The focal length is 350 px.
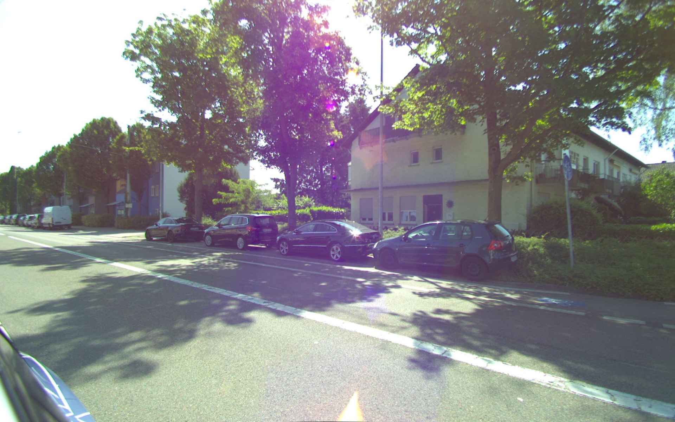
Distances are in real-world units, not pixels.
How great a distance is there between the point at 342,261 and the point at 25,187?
82.9m

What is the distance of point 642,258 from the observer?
26.6ft

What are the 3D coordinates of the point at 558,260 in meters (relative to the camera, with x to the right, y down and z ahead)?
(5.94, 1.29, 9.20)

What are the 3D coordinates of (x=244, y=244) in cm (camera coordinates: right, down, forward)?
(-388, 152, 1555)

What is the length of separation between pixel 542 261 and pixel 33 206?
308 ft

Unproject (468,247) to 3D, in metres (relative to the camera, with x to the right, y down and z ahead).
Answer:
(3.48, 0.93, 8.93)

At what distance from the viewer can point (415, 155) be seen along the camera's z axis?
876 inches

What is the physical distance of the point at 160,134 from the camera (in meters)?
22.7

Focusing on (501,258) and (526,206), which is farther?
(526,206)

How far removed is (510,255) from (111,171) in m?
46.7

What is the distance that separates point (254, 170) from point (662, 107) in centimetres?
4443

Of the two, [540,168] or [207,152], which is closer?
[540,168]

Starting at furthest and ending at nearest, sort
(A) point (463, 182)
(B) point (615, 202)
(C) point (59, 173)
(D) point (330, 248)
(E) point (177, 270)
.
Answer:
(C) point (59, 173)
(B) point (615, 202)
(A) point (463, 182)
(D) point (330, 248)
(E) point (177, 270)

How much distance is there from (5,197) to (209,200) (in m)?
75.0

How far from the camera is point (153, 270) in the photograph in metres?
9.24

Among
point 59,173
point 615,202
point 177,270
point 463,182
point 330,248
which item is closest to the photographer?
point 177,270

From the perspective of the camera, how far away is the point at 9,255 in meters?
12.7

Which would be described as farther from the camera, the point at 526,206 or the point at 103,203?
the point at 103,203

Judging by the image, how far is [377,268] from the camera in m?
10.9

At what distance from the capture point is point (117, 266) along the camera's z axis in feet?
33.0

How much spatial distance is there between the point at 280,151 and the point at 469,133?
33.2ft

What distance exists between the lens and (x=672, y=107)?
13125 mm

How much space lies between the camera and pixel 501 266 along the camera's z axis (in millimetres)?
8467
